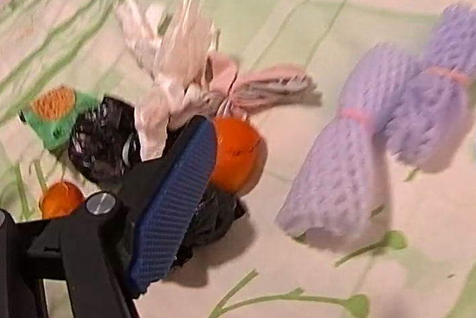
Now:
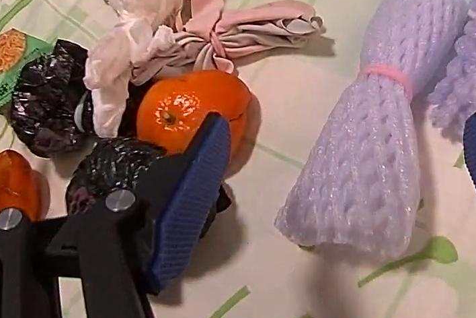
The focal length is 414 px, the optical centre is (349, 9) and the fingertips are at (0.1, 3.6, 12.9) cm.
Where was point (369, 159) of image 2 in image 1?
[336, 171]
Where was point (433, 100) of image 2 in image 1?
[389, 134]
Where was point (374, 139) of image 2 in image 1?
[340, 159]
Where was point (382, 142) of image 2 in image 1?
[346, 161]
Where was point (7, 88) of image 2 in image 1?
[62, 132]
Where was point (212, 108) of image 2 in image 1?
[230, 143]
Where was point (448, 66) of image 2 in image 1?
[397, 108]
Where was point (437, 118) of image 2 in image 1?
[392, 147]
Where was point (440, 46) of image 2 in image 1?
[396, 94]
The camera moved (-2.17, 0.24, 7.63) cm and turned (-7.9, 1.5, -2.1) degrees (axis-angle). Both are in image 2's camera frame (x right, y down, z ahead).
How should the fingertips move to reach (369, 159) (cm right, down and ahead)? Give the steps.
In image 1: (336, 171)
Lens distortion: too large to triangulate
Estimated depth ≈ 13.9 cm
Right of the camera ≈ 0.7 cm
Down from the camera ≈ 5.3 cm
From the fingertips = (right, down, depth) − fingertips = (0.7, 5.3, 13.9) − (0.1, 3.6, 12.9) = (0.6, 1.7, 1.0) cm
Between the fingers? no
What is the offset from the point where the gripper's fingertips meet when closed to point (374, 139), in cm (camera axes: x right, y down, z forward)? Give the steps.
In image 1: (340, 159)
Lens distortion: small
Corrected for the turn = (340, 159) rotated by (7.9, -1.5, 2.1) degrees = (325, 97)
Parallax in x = 325 − 374 = -49 px
Pixels from centre = 325 − 349 = -24 px
Depth = (focal length × move right − pixels from centre × move ahead) / parallax = (414 × (-2.17) − (-24) × 7.63) / (-49) = (-898.38 − (-183.12)) / (-49) = -715.26 / (-49) = 14.6 cm
Right of the camera = (x − centre x) × depth / focal length = (374 − 349) × 14.6 / 414 = 0.9 cm
Down from the camera = (y − centre y) × depth / focal length = (139 − 9) × 14.6 / 414 = 4.6 cm
From the fingertips = (right, down, depth) − fingertips = (0.9, 4.6, 14.6) − (0.1, 3.6, 12.9) = (0.8, 1.0, 1.7) cm
Between the fingers? maybe
